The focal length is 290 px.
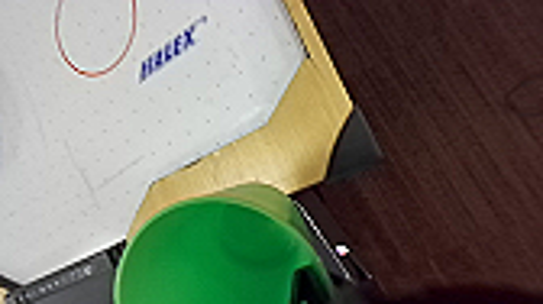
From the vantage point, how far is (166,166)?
313mm

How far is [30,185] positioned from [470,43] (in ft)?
3.352

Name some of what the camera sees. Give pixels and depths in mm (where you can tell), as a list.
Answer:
- green bowl (218, 253): 183 mm
- red ring (95, 37)

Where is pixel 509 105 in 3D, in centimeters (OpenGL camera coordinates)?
(64.5, 12.8, -78.4)

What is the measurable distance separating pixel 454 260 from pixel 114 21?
3.333 feet

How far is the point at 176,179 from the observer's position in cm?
30.8

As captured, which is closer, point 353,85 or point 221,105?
point 221,105

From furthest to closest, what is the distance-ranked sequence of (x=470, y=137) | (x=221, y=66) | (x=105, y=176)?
(x=470, y=137)
(x=105, y=176)
(x=221, y=66)

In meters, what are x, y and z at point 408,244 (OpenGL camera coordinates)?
(0.430, -0.285, -0.904)

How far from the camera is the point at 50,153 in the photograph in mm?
372

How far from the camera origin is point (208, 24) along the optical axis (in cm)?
29.5

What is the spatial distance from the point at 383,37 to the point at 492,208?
586 millimetres

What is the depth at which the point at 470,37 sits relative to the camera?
2.618ft

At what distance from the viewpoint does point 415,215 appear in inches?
35.03

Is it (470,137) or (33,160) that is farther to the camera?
(470,137)

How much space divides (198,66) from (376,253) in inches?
34.37

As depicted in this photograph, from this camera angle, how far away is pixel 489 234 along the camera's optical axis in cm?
83.2

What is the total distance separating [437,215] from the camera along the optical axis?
869 millimetres
